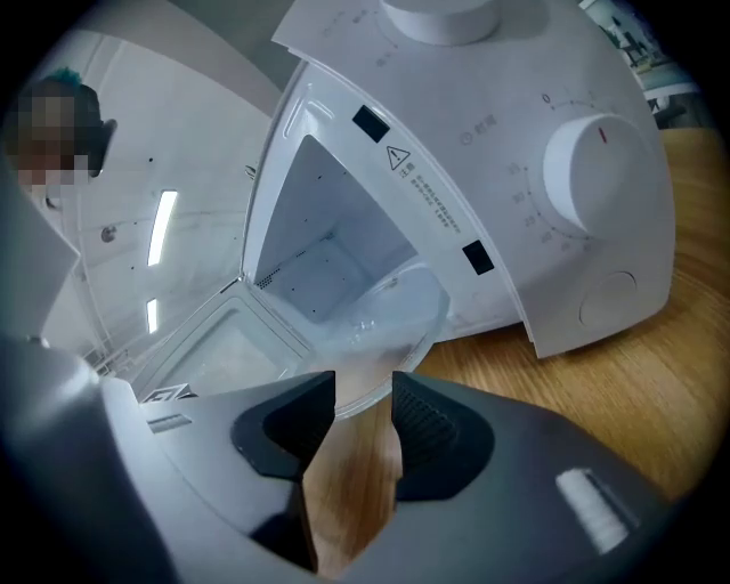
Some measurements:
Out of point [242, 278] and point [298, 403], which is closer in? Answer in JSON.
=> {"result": "point [298, 403]"}
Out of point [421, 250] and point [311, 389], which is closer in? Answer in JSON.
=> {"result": "point [311, 389]"}
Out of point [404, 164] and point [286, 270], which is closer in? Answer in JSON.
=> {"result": "point [404, 164]"}
